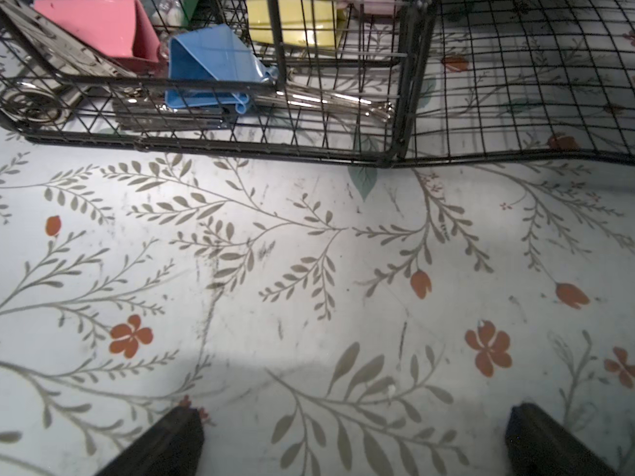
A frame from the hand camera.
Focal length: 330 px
### Tell me how far the end effector's fingertips are from the pink clip at [101, 27]. In cm, please. Round it.
19 centimeters.

### Tell me the horizontal and vertical moves to align the end effector with the blue clip at [207, 66]. In cm, please. Round it.
Left by 5 centimeters / up by 9 centimeters.

### Along the approach vector, what's the offset from the TCP to the blue clip at [207, 66]? In cm, please. Round it.
8 centimeters.

